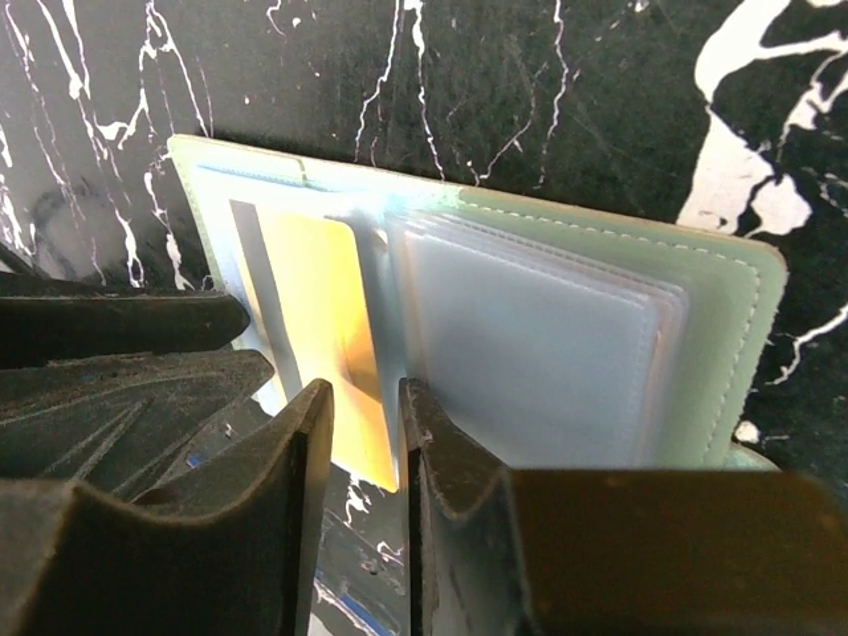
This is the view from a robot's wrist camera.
<question>The sage-green bifold card holder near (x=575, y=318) is how far from the camera? Tell me briefly.</question>
<answer>About 4.5 in from the camera.</answer>
<question>Check whether the sage-green bifold card holder lies right of the TCP.</question>
<answer>yes</answer>
